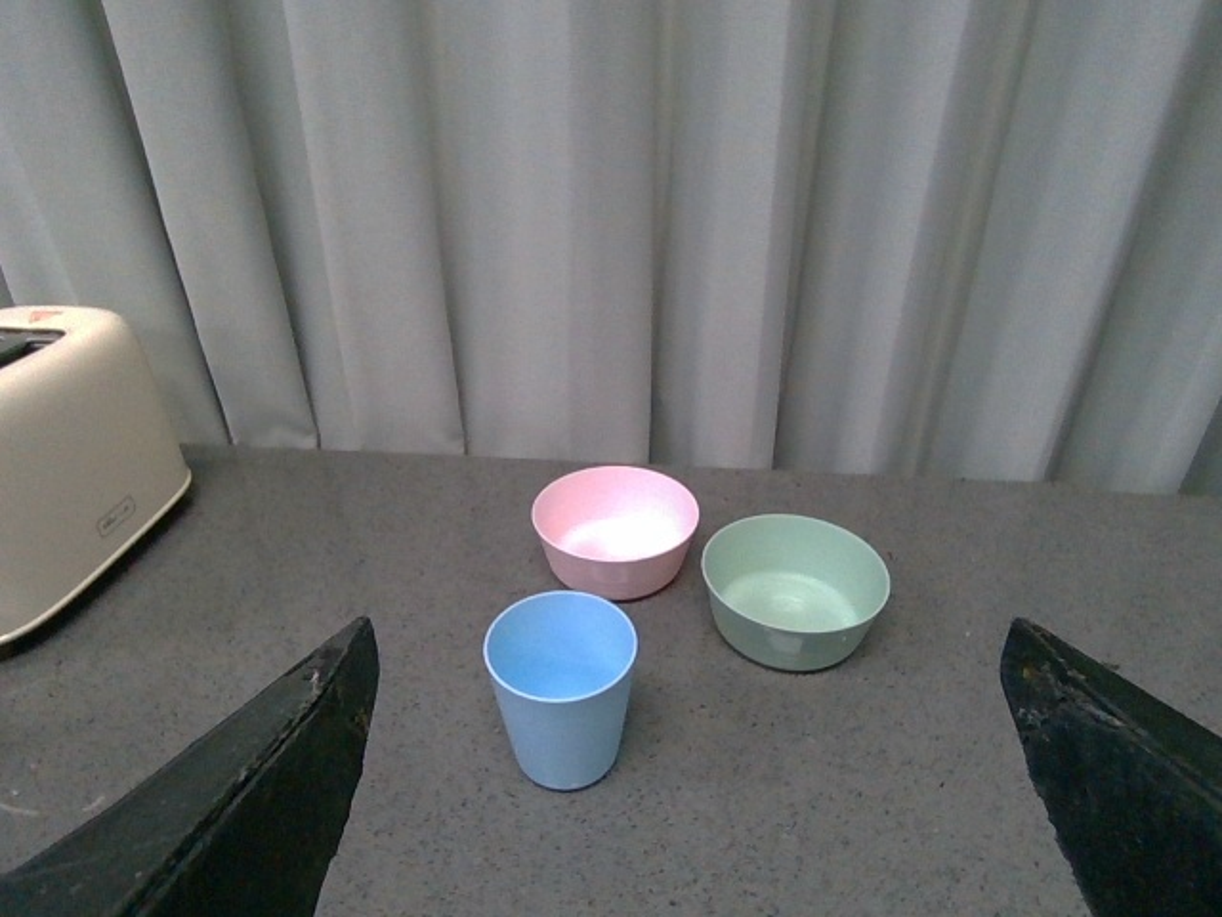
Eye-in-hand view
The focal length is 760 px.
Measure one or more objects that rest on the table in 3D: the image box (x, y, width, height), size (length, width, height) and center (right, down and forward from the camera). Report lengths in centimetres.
blue cup: [483, 590, 155, 201]; [7.6, 7.5, 8.3]; [-2.6, 12.7, 40.1] cm

